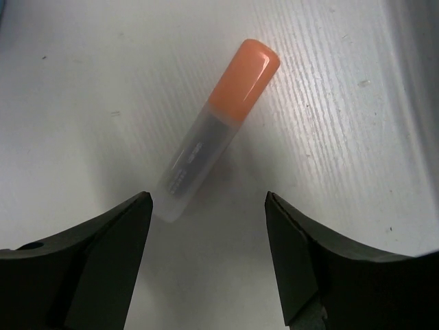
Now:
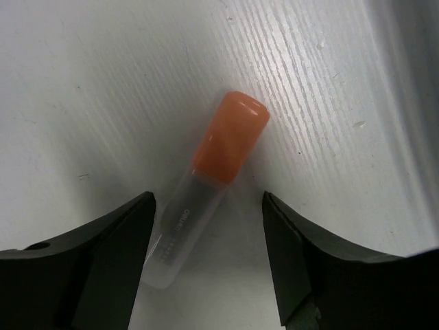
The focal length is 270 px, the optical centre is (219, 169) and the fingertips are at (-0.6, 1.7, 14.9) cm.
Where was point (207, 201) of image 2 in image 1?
[218, 137]
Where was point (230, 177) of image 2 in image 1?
[242, 115]
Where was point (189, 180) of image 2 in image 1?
[204, 116]
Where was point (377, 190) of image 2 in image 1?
[378, 147]
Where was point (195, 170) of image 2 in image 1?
[210, 106]
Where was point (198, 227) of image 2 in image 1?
[208, 163]
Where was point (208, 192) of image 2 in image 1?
[221, 129]
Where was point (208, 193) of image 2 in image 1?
[221, 130]
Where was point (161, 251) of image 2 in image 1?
[172, 182]
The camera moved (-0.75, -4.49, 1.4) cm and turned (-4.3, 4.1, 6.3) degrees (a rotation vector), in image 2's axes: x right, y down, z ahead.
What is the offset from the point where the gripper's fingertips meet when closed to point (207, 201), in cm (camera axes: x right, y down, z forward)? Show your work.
Match in image 1: (218, 137)
Lens distortion: small
Without the rotation = (218, 137) rotated by (4.3, -4.1, -6.3) degrees = (194, 117)
Parallax in y = 117 - 201 = -84 px
Pixels from centre = 117 - 169 = -52 px
Depth = (focal length · move down - pixels from centre · move ahead) / parallax = (270 · (-4.49) - (-52) · 1.4) / (-84) = (-1212.3 - (-72.8)) / (-84) = -1139.5 / (-84) = 13.6 cm
Right of the camera = (x - centre x) · depth / focal length = (207 - 219) · 13.6 / 270 = -0.6 cm
Down from the camera = (y - centre y) · depth / focal length = (201 - 169) · 13.6 / 270 = 1.6 cm
Offset = (right, down, depth) - fingertips = (-0.6, 1.6, 13.6) - (-0.6, 1.7, 14.9) = (0.0, -0.1, -1.3) cm
Between the fingers? maybe
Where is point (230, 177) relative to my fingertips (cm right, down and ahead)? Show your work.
Match in image 1: (242, 115)
Lens distortion: small
Without the rotation = (242, 115) rotated by (4.3, -4.1, -6.3) degrees = (216, 93)
Parallax in y = 93 - 177 = -84 px
Pixels from centre = 93 - 169 = -76 px
Depth = (focal length · move down - pixels from centre · move ahead) / parallax = (270 · (-4.49) - (-76) · 1.4) / (-84) = (-1212.3 - (-106.4)) / (-84) = -1105.9 / (-84) = 13.2 cm
Right of the camera = (x - centre x) · depth / focal length = (230 - 219) · 13.2 / 270 = 0.5 cm
Down from the camera = (y - centre y) · depth / focal length = (177 - 169) · 13.2 / 270 = 0.4 cm
Offset = (right, down, depth) - fingertips = (0.5, 0.4, 13.2) - (-0.6, 1.7, 14.9) = (1.1, -1.3, -1.7) cm
Between the fingers? no
